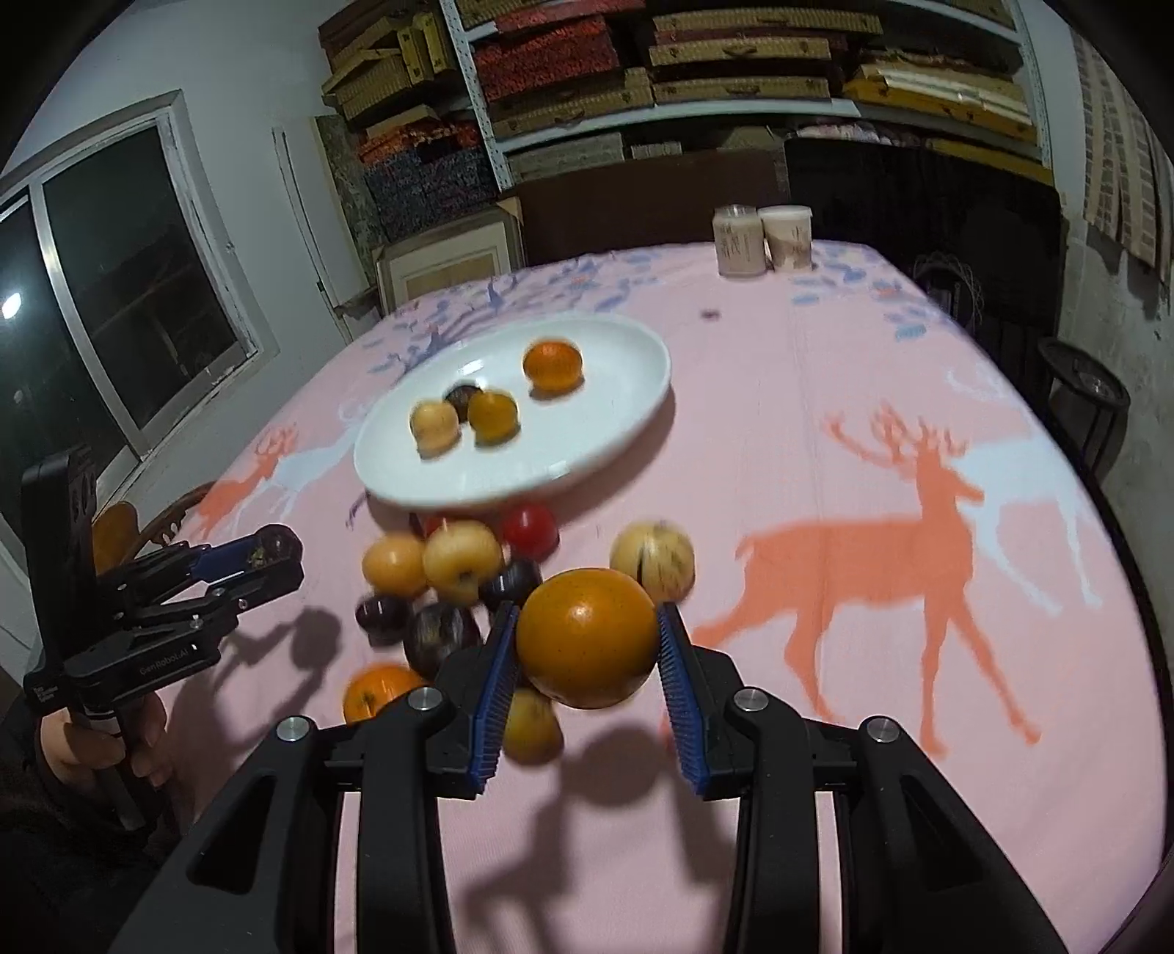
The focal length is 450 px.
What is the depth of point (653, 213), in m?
1.185
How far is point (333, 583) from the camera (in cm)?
27.2
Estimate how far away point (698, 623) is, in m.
0.199
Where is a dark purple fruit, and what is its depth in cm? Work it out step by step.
Position in the image: (519, 577)
Edge pixels: (486, 607), (538, 566)
Size in the image = √((538 - 486)² + (607 - 566)²) = 66 px
Physical size ≈ 3.3 cm
Depth = focal length · physical size / size in the image = 450 · 3.3 / 66 = 22.5 cm
